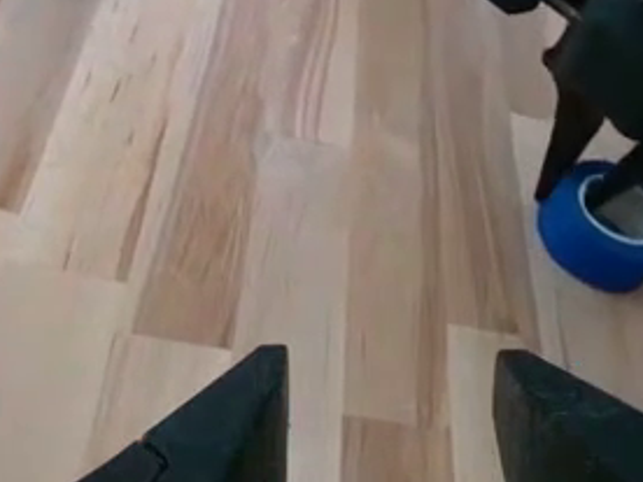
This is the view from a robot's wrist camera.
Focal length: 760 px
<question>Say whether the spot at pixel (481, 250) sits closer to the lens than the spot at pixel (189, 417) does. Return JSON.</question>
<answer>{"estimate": false}</answer>
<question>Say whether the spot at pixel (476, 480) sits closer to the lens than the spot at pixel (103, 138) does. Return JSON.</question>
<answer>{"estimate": true}</answer>
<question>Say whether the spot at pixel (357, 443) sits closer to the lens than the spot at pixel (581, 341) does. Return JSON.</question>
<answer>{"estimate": true}</answer>
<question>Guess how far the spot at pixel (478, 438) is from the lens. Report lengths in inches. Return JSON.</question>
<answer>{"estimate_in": 11.5}</answer>
